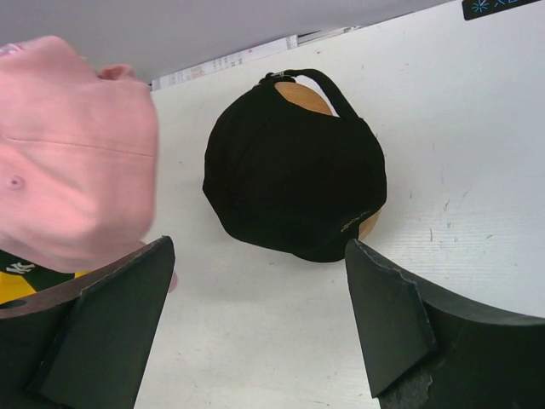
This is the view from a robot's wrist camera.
gripper approach offset of the black hat at (x=295, y=175) - 11.3 cm
forward end effector travel left to the pink cap at (x=78, y=128) - 7.1 cm
the pink cap at (x=78, y=128) left/right from fingers - 10.3 cm to the left
required lateral move for the black hat at (x=295, y=175) - right
